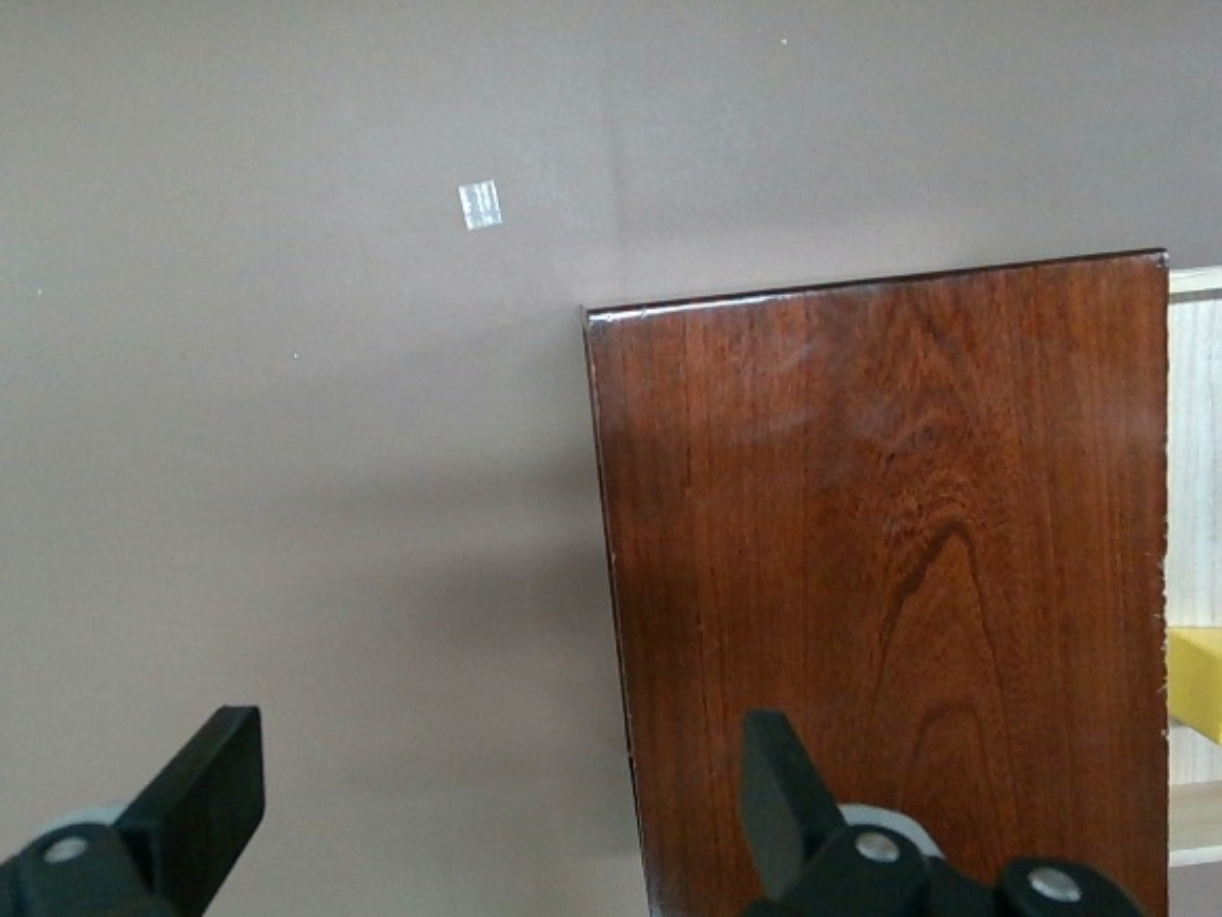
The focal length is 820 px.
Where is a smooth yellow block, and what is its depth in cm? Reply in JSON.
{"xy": [1191, 648], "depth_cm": 45.8}
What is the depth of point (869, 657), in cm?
38.1
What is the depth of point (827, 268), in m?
0.561
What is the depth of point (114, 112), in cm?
54.7
